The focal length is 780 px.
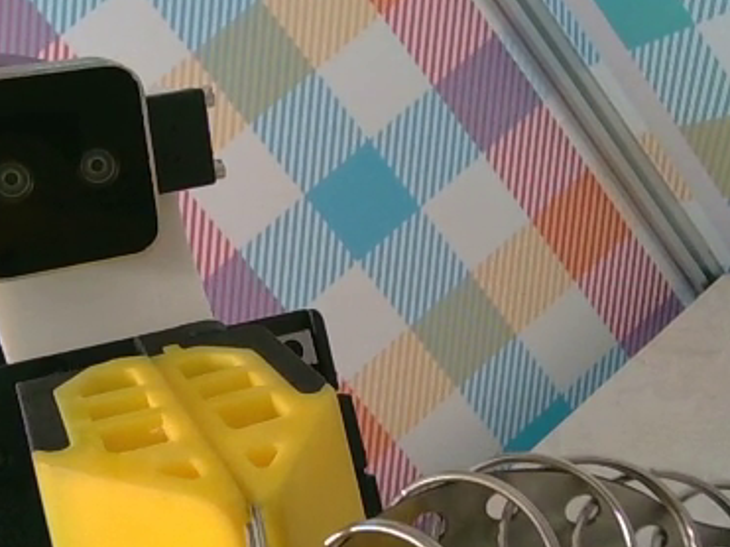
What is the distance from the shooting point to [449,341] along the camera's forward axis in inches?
32.89

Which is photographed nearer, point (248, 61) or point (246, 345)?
point (246, 345)

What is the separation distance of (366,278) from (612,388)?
267 millimetres

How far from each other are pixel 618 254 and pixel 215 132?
46.1 cm

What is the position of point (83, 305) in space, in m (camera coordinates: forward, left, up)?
(0.168, 0.063, -0.007)

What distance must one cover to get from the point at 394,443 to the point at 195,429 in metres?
0.72

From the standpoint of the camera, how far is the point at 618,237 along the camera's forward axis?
895 millimetres

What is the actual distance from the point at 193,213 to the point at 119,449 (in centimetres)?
65.2

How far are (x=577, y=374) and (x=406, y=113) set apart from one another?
1.127 feet

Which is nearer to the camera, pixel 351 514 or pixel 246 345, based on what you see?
pixel 351 514

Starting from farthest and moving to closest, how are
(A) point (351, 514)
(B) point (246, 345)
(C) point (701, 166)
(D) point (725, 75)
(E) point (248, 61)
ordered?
(C) point (701, 166) → (E) point (248, 61) → (D) point (725, 75) → (B) point (246, 345) → (A) point (351, 514)

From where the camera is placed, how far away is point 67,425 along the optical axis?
4.68 inches

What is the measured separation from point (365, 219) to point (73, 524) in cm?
70.4

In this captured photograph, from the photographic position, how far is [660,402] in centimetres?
73.5

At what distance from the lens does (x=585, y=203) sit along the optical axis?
881 mm

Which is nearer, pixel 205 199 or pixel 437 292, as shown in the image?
pixel 205 199

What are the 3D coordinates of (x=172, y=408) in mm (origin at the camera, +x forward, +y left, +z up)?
(122, 31, -22)

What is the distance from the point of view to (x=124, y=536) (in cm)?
10.2

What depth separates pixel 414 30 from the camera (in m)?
0.81

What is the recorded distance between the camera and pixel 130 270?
17.0 cm

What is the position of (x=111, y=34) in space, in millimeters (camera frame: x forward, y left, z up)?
(723, 241, 227)

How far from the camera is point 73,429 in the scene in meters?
0.12

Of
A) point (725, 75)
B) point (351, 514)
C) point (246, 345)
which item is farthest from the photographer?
point (725, 75)
